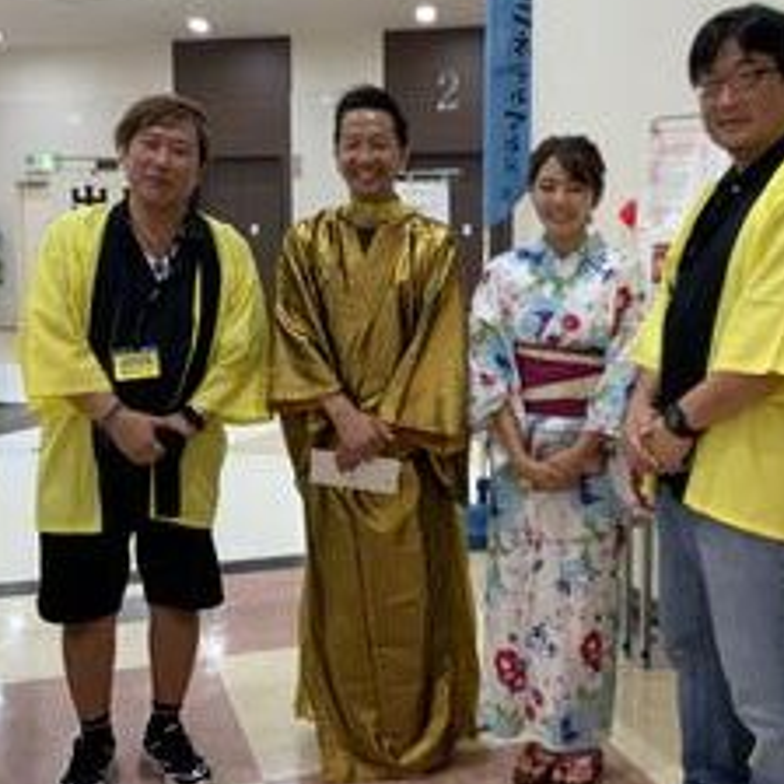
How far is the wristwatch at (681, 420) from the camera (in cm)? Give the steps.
Edge pixels: (666, 404), (691, 441)
Physical span ≈ 8.5 cm
Span in the image = √((691 − 666)² + (441 − 404)²) = 45 px
Focal length ≈ 1170 px
Depth = focal length × physical span / span in the image = 1170 × 8.5 / 45 = 221.0 cm
